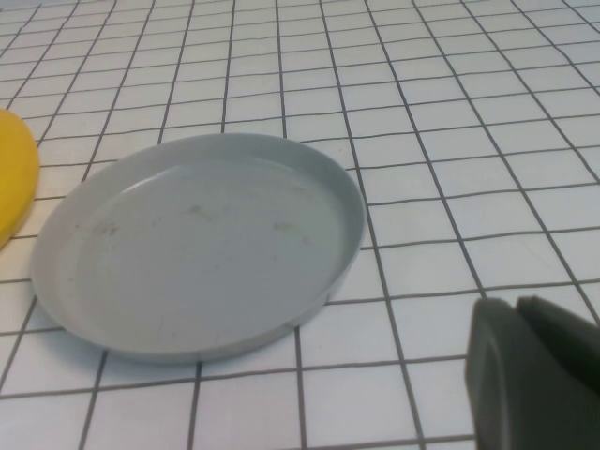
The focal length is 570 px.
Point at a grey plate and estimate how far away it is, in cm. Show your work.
Position in the image: (202, 246)
Endpoints: (32, 282), (363, 216)
Size in pixels = sqrt((363 - 32)^2 + (282 - 216)^2) = 338 px
Real size ≈ 18.3 cm
Depth = focal length * real size / size in pixels = 570 * 18.3 / 338 = 30.9 cm
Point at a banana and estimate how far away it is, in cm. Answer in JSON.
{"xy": [20, 163], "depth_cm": 36.9}
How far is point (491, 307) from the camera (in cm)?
11.1
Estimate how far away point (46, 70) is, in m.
0.55
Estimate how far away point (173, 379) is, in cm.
27.0
